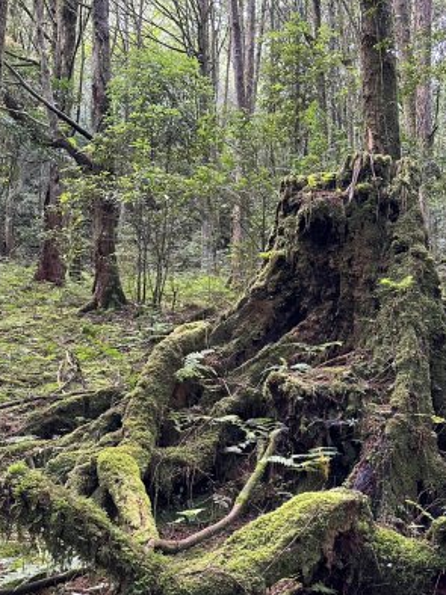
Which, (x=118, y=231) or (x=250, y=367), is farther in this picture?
(x=118, y=231)

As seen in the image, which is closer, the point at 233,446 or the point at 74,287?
the point at 233,446

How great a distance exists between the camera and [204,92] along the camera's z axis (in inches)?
546

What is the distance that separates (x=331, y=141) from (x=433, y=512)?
11761 mm

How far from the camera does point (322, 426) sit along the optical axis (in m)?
4.51

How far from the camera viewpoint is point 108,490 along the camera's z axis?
4.08 m

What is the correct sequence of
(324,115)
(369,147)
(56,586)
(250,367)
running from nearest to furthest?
(56,586) < (250,367) < (369,147) < (324,115)

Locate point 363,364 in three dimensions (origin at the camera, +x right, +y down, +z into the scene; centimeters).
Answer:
(106, 51, 494)

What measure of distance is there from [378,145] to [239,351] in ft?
11.3

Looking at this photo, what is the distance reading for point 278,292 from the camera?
240 inches

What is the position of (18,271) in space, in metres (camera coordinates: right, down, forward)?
(-5.47, -0.69, 18.20)

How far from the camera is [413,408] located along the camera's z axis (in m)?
4.40

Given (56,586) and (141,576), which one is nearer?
(141,576)

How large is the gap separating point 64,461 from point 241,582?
236 cm

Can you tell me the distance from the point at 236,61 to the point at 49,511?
55.2 ft

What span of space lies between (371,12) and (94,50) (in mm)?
7435

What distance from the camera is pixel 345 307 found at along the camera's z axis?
18.8ft

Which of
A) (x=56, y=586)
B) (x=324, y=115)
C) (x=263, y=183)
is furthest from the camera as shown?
(x=324, y=115)

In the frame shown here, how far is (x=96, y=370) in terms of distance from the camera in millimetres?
7975

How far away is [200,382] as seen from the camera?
18.0ft

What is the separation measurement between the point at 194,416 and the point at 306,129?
364 inches

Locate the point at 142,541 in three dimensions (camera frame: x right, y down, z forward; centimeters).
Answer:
(-41, 124, 330)

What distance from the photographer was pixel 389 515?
387 cm
